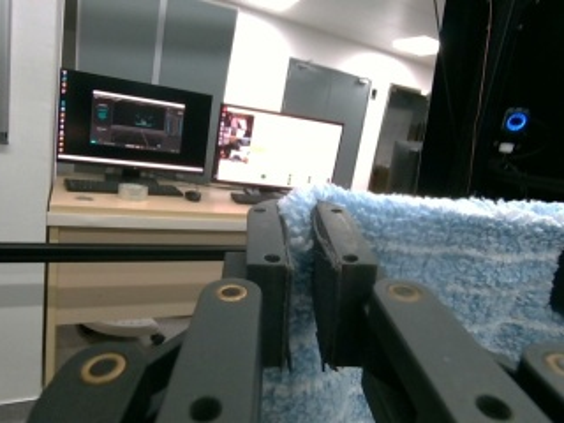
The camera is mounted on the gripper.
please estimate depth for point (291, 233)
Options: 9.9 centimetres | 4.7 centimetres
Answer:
9.9 centimetres
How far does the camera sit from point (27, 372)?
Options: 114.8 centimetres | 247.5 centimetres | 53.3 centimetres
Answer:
114.8 centimetres
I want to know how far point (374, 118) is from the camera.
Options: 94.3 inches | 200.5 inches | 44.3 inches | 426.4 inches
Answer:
200.5 inches
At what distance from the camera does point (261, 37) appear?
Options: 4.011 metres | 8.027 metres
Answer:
4.011 metres
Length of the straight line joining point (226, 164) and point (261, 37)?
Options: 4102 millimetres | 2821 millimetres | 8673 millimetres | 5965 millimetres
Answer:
2821 millimetres
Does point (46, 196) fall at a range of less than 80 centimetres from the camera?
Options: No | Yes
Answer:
No
